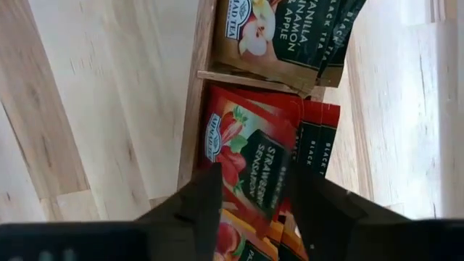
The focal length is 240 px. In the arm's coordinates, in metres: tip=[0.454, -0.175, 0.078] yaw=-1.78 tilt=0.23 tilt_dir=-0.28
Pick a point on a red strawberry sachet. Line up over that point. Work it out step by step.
Red strawberry sachet: pixel (249, 156)
Spot straight below the gripper: (254, 158)
Gap right in the image: about -0.002 m
Gap up in the image: about 0.000 m
Image right, in the arm's axes = (cos(yaw), sin(yaw)) = (cos(-1.78), sin(-1.78)) = (-0.208, -0.978)
Image up, in the arm's axes = (-sin(yaw), cos(yaw)) = (0.978, -0.208)
Move = gap right * image right + gap up * image up = -0.002 * (-0.208, -0.978) + 0.000 * (0.978, -0.208) = (0.000, 0.002) m
Target = tip + move = (0.454, -0.175) + (0.000, 0.002) = (0.454, -0.173) m
Distance to move = sqrt(0.000^2 + 0.002^2) = 0.002 m
Lined up before moving (within 0.02 m)? 0.002 < 0.02, so yes
